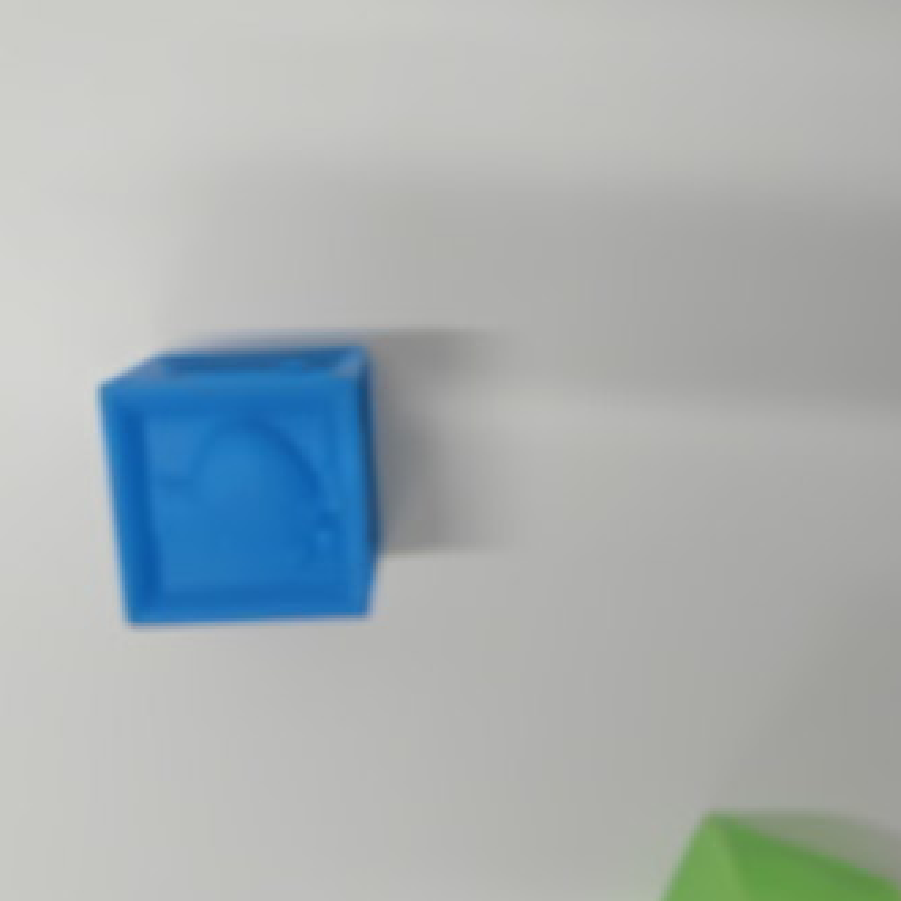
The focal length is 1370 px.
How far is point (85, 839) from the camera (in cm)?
37.1
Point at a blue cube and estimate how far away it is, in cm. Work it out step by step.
Position in the image: (240, 447)
Edge pixels: (113, 491), (374, 479)
Span in pixels = √((374 − 113)² + (491 − 479)²) = 261 px
Physical span ≈ 5.6 cm
Depth = focal length × physical span ÷ span in pixels = 1370 × 5.6 ÷ 261 = 29.4 cm
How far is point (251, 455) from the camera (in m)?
0.293
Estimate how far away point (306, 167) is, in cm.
32.5
